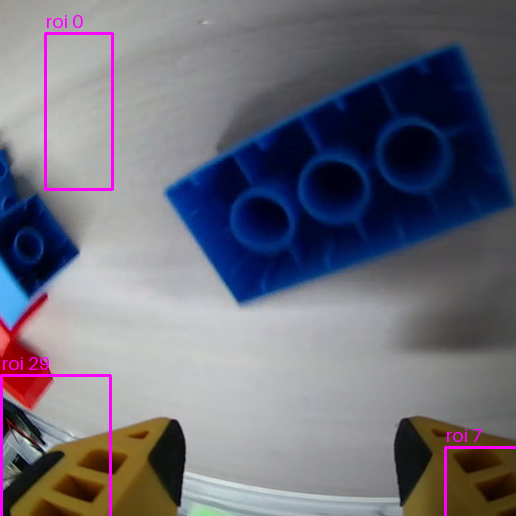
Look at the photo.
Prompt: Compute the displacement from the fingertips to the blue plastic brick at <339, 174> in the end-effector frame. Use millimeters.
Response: 6 mm to the right, then 69 mm up, then 10 mm forward

